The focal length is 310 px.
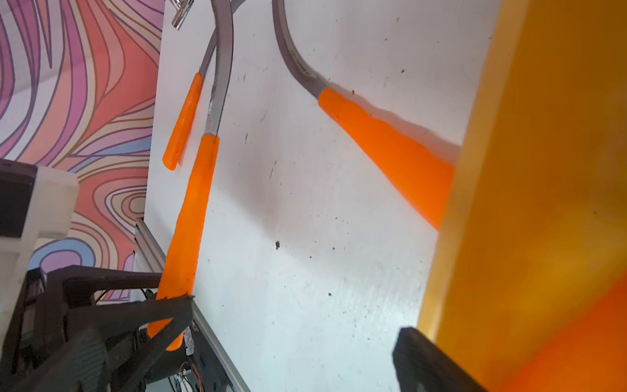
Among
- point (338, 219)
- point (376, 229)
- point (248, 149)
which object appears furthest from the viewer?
point (248, 149)

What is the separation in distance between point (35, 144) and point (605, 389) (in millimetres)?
675

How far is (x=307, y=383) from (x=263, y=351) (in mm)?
59

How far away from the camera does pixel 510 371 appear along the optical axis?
157mm

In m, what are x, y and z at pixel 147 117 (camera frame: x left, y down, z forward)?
(0.337, -0.147, 0.565)

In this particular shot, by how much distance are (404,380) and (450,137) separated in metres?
0.133

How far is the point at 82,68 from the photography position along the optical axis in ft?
1.518

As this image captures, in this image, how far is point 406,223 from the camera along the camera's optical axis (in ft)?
0.699

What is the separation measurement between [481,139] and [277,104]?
0.210m

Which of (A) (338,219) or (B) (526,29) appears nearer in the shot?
(B) (526,29)

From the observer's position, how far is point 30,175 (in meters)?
0.127

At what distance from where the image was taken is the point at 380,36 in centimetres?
21.9

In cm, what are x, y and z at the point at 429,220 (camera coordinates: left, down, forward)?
(-6.0, 1.2, 18.5)

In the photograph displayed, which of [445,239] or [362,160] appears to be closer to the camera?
[445,239]

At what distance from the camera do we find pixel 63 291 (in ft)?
0.567

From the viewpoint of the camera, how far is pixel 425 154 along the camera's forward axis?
190 mm

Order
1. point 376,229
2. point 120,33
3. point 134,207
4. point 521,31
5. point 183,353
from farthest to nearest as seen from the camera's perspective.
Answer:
point 134,207 → point 120,33 → point 183,353 → point 376,229 → point 521,31

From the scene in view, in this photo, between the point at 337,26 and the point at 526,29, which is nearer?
the point at 526,29

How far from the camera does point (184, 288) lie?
0.683 feet

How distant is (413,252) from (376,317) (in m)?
0.051

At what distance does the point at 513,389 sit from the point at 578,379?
0.023 meters

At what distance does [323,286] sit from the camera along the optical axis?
0.856 ft

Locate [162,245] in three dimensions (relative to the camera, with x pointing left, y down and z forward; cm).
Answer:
(26.6, 8.2, 51.1)
